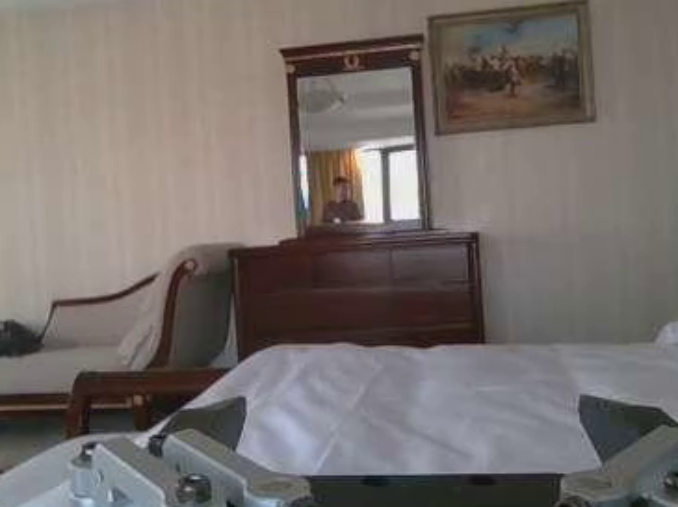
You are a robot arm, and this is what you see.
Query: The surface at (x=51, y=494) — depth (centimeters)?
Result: The camera is 94.2 centimeters from the surface at (x=51, y=494).
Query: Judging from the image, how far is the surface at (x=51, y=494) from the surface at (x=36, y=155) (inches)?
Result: They're about 139.4 inches apart.
